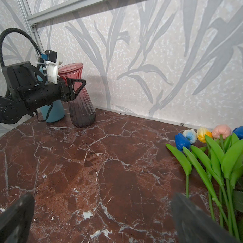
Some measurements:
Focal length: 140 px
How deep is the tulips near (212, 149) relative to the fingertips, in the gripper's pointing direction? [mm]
204 mm.
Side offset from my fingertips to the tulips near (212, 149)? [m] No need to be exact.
Right: 0.26 m.
